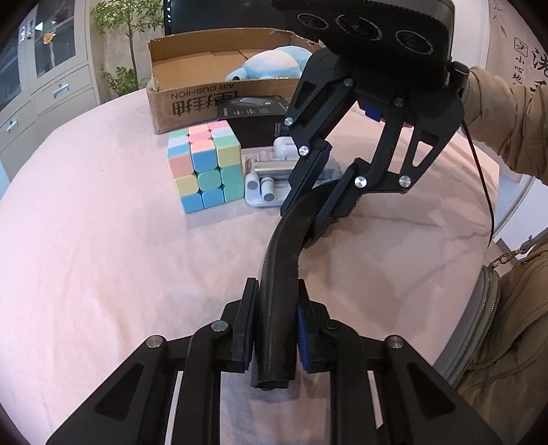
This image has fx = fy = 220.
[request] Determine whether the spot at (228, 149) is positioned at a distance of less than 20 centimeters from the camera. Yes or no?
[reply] Yes.
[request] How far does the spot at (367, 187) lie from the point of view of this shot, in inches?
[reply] I'd say 4.7 inches.
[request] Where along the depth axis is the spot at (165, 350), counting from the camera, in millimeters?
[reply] Around 62 millimeters.
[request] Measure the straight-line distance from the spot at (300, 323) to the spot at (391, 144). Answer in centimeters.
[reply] That's roughly 10.7 centimeters.
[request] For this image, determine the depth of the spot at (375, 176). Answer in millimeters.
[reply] 113 millimeters from the camera.
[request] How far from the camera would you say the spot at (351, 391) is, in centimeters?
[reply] The camera is 4.3 centimeters from the spot at (351, 391).
